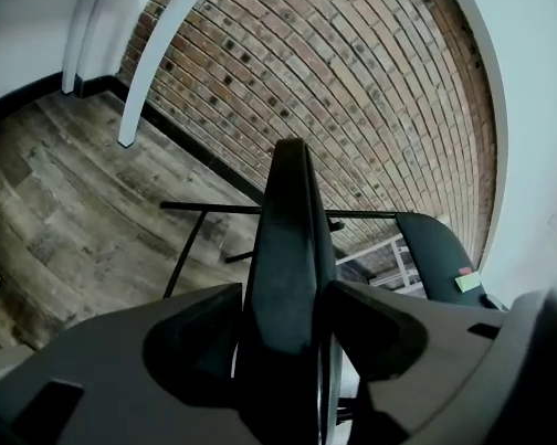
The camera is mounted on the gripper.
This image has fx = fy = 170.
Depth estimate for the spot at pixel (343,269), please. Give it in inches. around 55.0 in
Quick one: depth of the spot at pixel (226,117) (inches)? around 25.1 in
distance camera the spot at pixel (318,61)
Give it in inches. around 17.2 in
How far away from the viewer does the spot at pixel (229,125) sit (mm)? around 664 mm
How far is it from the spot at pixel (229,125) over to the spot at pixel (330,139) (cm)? around 46.7 cm
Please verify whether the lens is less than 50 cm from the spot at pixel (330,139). no
